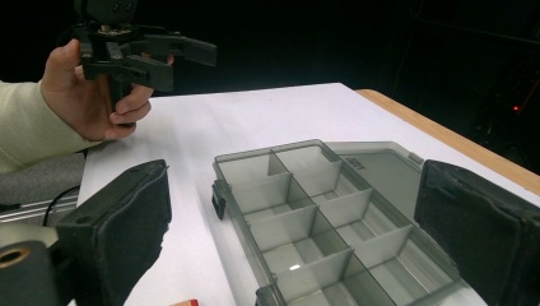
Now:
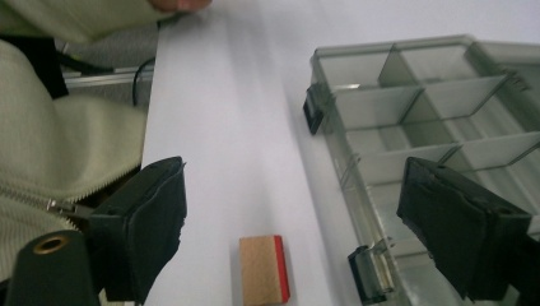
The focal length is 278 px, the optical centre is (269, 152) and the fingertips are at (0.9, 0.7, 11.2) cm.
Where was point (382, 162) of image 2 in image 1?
[269, 226]
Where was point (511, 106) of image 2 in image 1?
[350, 178]
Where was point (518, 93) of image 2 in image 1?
[352, 170]
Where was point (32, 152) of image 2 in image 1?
out of view
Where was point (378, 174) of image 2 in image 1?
[269, 237]
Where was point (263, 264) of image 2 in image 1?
out of view
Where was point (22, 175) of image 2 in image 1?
out of view
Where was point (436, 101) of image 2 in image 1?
[305, 182]
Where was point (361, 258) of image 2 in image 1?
[259, 298]
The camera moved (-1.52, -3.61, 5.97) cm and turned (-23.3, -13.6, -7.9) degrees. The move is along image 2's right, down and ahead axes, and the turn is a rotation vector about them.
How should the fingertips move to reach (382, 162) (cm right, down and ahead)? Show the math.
In image 1: (269, 226)
Lens distortion: small
With the camera's turn undone = (269, 226) rotated by (23.3, 13.6, 7.9) degrees = (334, 115)
Shift in x = 334 − 382 = -48 px
Pixels from centre = 334 − 269 = 65 px
Depth = (focal length × move right − pixels from centre × move ahead) ÷ shift = (278 × (-1.52) − 65 × 5.97) ÷ (-48) = (-422.56 − 388.05) ÷ (-48) = -810.61 ÷ (-48) = 16.9 cm
Right of the camera = (x − centre x) × depth ÷ focal length = (382 − 269) × 16.9 ÷ 278 = 6.9 cm
Down from the camera = (y − centre y) × depth ÷ focal length = (162 − 152) × 16.9 ÷ 278 = 0.6 cm
Offset = (right, down, depth) − fingertips = (6.9, 0.6, 16.9) − (0.9, 0.7, 11.2) = (6.0, -0.1, 5.7) cm
Between the fingers? no
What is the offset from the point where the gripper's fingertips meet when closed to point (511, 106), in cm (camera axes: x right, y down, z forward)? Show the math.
In image 1: (350, 178)
Lens distortion: small
With the camera's turn undone = (350, 178) rotated by (23.3, 13.6, 7.9) degrees = (438, 76)
Shift in x = 438 − 511 = -73 px
Pixels from centre = 438 − 269 = 169 px
Depth = (focal length × move right − pixels from centre × move ahead) ÷ shift = (278 × (-1.52) − 169 × 5.97) ÷ (-73) = (-422.56 − 1008.93) ÷ (-73) = -1431.49 ÷ (-73) = 19.6 cm
Right of the camera ≈ 17.3 cm
Down from the camera ≈ -3.3 cm
Offset = (right, down, depth) − fingertips = (17.3, -3.3, 19.6) − (0.9, 0.7, 11.2) = (16.4, -4.0, 8.4) cm
Between the fingers? no
